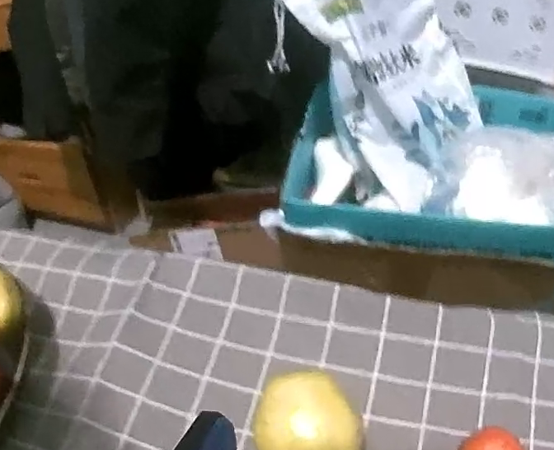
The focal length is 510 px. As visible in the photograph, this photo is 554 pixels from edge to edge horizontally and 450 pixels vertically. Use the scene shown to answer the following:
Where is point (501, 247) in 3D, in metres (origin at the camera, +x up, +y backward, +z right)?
(-0.021, -0.498, 0.235)

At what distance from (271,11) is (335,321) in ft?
1.272

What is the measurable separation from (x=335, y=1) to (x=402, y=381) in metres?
0.374

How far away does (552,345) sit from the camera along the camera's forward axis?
1.110 ft

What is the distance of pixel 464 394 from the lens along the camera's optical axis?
33.5 centimetres

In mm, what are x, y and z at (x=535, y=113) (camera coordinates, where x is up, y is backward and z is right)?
(170, -648, 358)

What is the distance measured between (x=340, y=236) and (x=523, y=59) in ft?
1.304

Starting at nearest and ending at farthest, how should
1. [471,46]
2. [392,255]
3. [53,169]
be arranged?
1. [392,255]
2. [471,46]
3. [53,169]

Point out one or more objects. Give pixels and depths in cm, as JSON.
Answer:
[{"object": "yellow pear", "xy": [309, 432], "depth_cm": 27.7}]

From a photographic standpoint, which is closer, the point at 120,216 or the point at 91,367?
the point at 91,367

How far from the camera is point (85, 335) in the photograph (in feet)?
1.322

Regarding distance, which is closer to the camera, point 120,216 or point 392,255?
point 392,255

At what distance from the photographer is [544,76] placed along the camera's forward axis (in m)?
0.651

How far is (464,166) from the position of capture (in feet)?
1.756

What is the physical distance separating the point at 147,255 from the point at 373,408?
0.235m

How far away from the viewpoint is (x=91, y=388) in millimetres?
351

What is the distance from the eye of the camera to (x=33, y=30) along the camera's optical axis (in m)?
0.652

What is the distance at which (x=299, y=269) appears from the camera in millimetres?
599
